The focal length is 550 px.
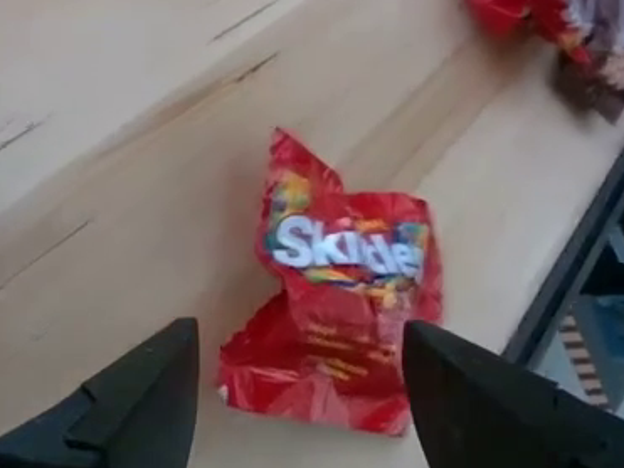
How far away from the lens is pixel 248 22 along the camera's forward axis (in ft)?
0.497

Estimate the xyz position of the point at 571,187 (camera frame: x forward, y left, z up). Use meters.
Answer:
(0.249, -0.111, 0.020)

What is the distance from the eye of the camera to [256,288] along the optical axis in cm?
14.5

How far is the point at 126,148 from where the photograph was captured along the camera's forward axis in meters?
0.126

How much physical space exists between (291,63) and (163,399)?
0.371 feet

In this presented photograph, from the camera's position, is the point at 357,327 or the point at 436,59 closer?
the point at 357,327

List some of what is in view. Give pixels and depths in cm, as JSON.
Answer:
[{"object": "crumpled red candy pack", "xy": [349, 300], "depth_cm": 14.1}]

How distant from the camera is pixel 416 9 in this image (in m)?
0.196

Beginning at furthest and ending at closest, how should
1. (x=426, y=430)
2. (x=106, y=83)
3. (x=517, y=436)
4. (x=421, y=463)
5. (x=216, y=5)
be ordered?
(x=421, y=463)
(x=216, y=5)
(x=106, y=83)
(x=426, y=430)
(x=517, y=436)

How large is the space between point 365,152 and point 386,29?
4.4 centimetres

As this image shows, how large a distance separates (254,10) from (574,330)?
197.8cm

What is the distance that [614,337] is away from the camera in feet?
3.733

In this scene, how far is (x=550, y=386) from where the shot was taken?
0.262 ft

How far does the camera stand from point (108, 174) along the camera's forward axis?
123 millimetres

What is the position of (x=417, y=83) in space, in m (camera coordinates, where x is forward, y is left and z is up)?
(0.193, -0.036, 0.052)

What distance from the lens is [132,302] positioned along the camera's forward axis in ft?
0.404

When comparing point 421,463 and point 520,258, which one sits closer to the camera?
point 421,463

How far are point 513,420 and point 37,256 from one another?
9.5cm
